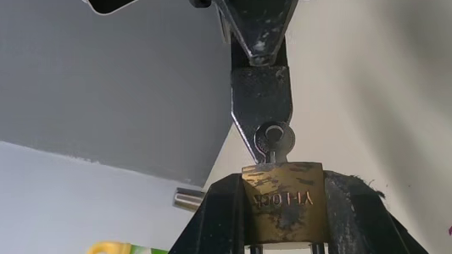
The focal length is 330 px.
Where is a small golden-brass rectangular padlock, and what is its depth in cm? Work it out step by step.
Position in the image: (284, 190)
Opposite edges: (283, 162), (287, 241)
Span in pixels = √((287 − 283)² + (241 − 162)²) = 79 px
Real span ≈ 2.2 cm
Distance from the camera = focal length × real span / span in pixels = 330 × 2.2 / 79 = 9.2 cm
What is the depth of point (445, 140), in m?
0.174
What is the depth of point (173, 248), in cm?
6.7
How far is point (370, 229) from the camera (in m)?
0.066
